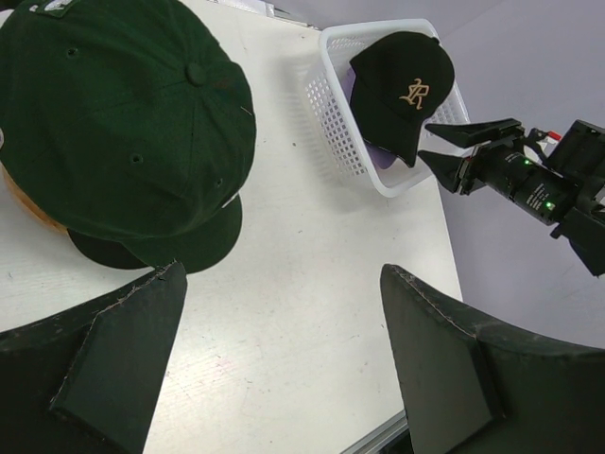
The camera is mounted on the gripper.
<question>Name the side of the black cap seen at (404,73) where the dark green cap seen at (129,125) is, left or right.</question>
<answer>left</answer>
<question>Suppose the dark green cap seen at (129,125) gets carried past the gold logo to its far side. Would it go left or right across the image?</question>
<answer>right</answer>
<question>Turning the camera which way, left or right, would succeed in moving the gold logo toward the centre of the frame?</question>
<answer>right</answer>
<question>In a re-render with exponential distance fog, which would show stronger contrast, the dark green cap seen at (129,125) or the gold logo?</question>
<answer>the dark green cap</answer>
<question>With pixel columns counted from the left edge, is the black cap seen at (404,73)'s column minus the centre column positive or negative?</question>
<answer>positive</answer>
